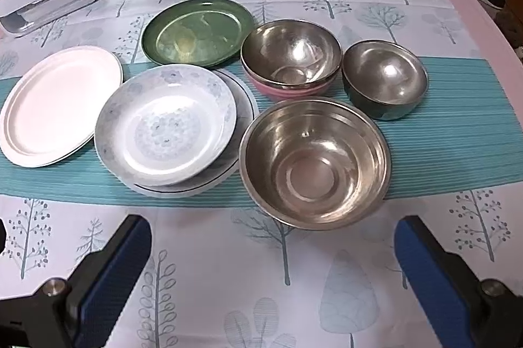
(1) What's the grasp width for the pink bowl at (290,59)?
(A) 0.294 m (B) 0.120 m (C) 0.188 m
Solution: (B) 0.120 m
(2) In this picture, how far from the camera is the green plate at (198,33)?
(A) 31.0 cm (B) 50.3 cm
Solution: (B) 50.3 cm
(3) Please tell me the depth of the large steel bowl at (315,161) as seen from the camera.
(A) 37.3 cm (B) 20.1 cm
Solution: (A) 37.3 cm
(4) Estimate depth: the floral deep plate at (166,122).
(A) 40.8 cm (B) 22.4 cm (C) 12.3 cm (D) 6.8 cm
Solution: (A) 40.8 cm
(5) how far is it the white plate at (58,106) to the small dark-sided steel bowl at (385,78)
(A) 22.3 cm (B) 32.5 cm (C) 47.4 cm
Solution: (C) 47.4 cm
